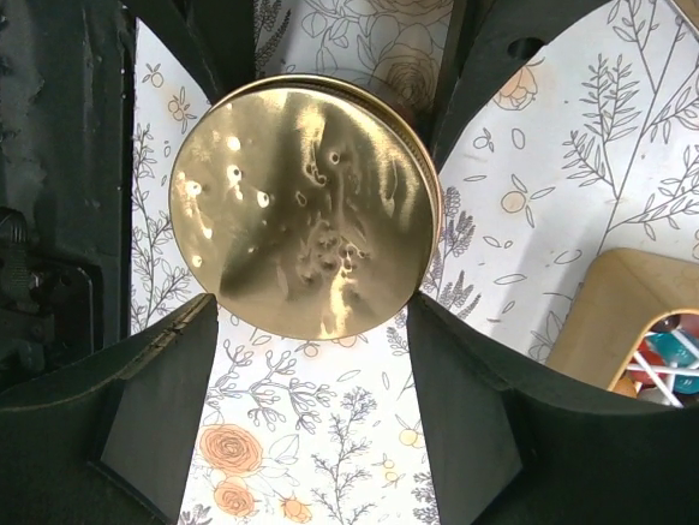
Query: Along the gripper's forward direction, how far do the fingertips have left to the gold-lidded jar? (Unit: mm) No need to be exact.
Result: 17 mm
